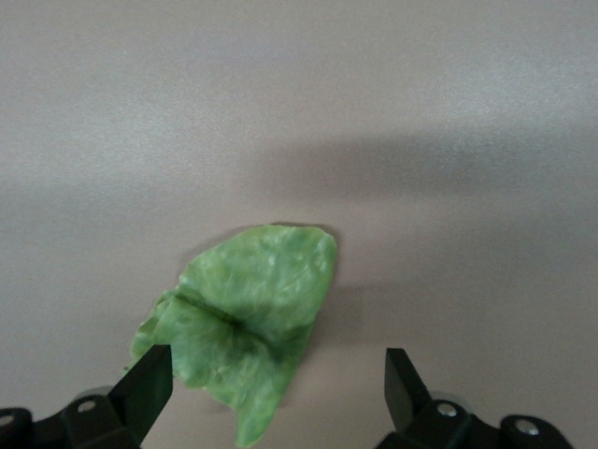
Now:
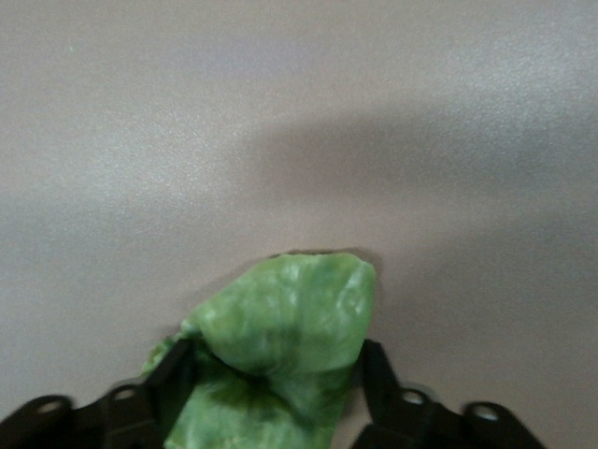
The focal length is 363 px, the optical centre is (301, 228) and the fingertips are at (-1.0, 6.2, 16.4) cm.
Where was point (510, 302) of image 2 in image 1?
[439, 277]
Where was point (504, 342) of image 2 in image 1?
[433, 307]
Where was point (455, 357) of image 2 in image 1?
[396, 316]
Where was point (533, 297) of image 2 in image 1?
[456, 275]
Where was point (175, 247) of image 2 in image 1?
[189, 213]
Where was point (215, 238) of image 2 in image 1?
[222, 209]
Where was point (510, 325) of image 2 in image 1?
[438, 295]
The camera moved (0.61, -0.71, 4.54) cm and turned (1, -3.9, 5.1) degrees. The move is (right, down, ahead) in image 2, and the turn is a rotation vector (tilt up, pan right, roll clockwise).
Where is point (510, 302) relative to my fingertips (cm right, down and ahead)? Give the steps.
Match in image 1: (439, 277)
Lens distortion: small
Without the rotation = (439, 277) rotated by (-1, 3.9, -5.1) degrees = (473, 271)
Disparity in x = 473 - 510 = -37 px
Pixels from centre = 473 - 301 = 172 px
Depth = (focal length * move right - pixels from centre * move ahead) / disparity = (363 * 0.61 - 172 * 4.54) / (-37) = (221.43 - 780.88) / (-37) = -559.45 / (-37) = 15.1 cm
Right of the camera = (x - centre x) * depth / focal length = (510 - 301) * 15.1 / 363 = 8.7 cm
Down from the camera = (y - centre y) * depth / focal length = (302 - 228) * 15.1 / 363 = 3.1 cm
Offset = (right, down, depth) - fingertips = (8.7, 3.1, 15.1) - (-1.0, 6.2, 16.4) = (9.7, -3.1, -1.3) cm
Between the fingers? no
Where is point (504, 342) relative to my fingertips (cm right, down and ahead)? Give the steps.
Match in image 1: (433, 307)
Lens distortion: small
Without the rotation = (433, 307) rotated by (-1, 3.9, -5.1) degrees = (469, 302)
Disparity in y = 302 - 342 = -40 px
Pixels from centre = 302 - 228 = 74 px
Depth = (focal length * move down - pixels from centre * move ahead) / disparity = (363 * (-0.71) - 74 * 4.54) / (-40) = (-257.73 - 335.96) / (-40) = -593.69 / (-40) = 14.8 cm
Right of the camera = (x - centre x) * depth / focal length = (504 - 301) * 14.8 / 363 = 8.3 cm
Down from the camera = (y - centre y) * depth / focal length = (342 - 228) * 14.8 / 363 = 4.6 cm
Offset = (right, down, depth) - fingertips = (8.3, 4.6, 14.8) - (-1.0, 6.2, 16.4) = (9.3, -1.6, -1.6) cm
Between the fingers? no
